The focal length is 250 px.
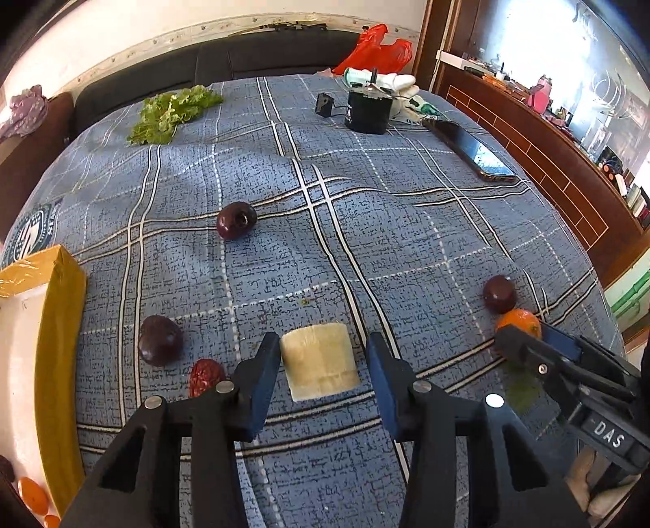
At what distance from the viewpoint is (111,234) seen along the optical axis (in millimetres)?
157

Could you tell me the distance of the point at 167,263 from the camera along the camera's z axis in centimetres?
14.9

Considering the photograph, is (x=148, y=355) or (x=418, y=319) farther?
(x=418, y=319)

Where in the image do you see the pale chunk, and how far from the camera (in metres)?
(320, 366), 0.097 metres

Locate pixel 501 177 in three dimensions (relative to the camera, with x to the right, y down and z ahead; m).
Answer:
(0.225, -0.121, 0.240)

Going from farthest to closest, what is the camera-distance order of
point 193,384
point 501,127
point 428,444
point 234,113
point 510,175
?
1. point 501,127
2. point 234,113
3. point 510,175
4. point 193,384
5. point 428,444

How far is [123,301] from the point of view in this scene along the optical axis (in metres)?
0.131

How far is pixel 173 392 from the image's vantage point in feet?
0.356

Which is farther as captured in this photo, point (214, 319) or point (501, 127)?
point (501, 127)

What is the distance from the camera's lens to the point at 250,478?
89 mm

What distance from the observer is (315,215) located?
0.185 meters

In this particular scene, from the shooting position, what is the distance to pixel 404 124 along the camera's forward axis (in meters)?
0.307

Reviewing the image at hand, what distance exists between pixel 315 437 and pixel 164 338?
93 millimetres

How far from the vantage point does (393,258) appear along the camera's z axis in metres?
0.171

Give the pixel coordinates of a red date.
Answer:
(206, 382)

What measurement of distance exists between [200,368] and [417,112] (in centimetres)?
44.6

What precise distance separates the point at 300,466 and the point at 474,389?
0.110 meters

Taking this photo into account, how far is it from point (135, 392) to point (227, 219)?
0.126 m

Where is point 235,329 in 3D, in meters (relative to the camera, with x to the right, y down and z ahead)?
(-0.051, 0.032, 0.134)
